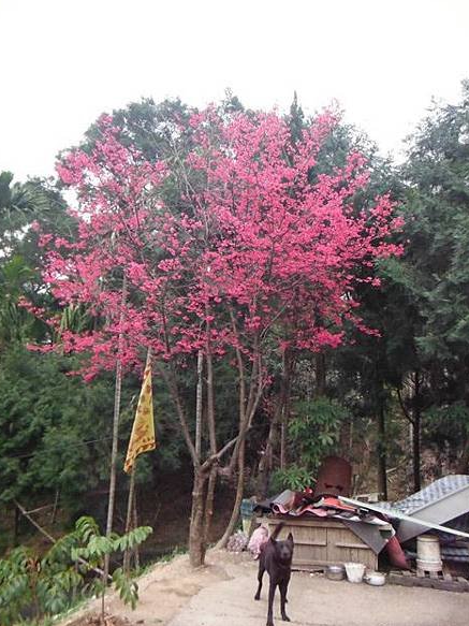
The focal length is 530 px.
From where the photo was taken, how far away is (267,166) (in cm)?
905

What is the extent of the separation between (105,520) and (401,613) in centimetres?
1119

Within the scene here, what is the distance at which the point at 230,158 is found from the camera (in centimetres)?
979

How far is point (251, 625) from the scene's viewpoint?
5663 mm

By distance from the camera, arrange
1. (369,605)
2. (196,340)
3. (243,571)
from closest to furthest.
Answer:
(369,605), (243,571), (196,340)

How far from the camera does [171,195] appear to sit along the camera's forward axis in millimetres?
10878

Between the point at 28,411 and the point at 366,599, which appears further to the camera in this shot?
the point at 28,411

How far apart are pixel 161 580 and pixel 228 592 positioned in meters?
1.13

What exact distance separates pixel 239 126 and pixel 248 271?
9.53 feet

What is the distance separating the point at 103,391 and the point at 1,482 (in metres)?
3.19

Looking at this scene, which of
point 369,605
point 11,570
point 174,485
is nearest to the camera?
point 11,570

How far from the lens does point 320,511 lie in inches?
323

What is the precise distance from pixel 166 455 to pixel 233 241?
7059 mm

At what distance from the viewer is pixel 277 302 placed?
9697mm

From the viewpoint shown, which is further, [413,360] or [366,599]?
[413,360]

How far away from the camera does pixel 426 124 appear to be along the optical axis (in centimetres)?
1196

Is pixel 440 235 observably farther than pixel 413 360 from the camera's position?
No

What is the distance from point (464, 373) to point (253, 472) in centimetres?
749

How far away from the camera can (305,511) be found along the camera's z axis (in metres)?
8.19

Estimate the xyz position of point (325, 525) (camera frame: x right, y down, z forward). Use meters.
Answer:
(1.40, 3.25, 8.07)

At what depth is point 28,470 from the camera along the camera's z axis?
41.8 feet

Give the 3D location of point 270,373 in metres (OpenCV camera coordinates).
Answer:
(0.87, 1.43, 12.57)

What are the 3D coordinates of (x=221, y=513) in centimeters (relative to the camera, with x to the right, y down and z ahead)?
(-43, 669, 1756)
